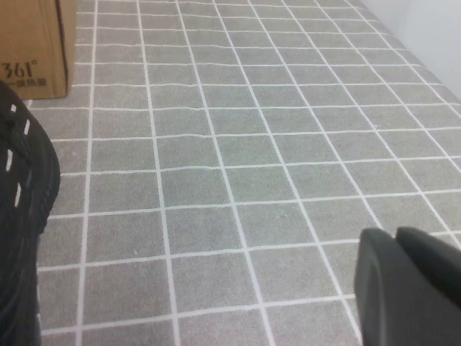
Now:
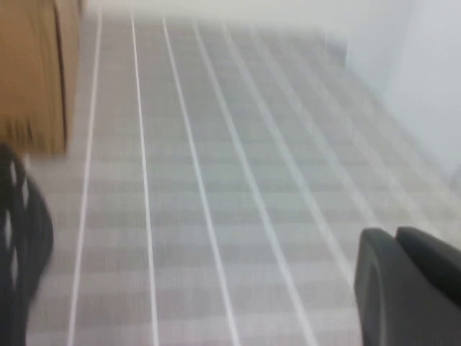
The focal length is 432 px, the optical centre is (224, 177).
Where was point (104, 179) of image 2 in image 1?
[109, 121]
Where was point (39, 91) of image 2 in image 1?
[35, 26]
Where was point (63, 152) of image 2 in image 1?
[65, 94]
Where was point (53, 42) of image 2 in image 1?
out of view
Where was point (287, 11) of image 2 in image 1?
out of view
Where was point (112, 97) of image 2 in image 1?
[114, 37]
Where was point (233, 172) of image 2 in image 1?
[243, 111]
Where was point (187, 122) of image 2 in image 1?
[194, 61]
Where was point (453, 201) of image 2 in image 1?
out of view
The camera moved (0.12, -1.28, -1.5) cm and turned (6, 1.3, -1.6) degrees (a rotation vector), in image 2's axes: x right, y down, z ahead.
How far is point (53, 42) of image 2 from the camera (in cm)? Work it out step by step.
Same point in image 1: out of view, so can't triangulate
Depth by eye ~ 31.8 cm
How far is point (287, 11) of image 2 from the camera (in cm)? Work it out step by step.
Same point in image 1: out of view, so can't triangulate
Depth by eye ~ 72.4 cm
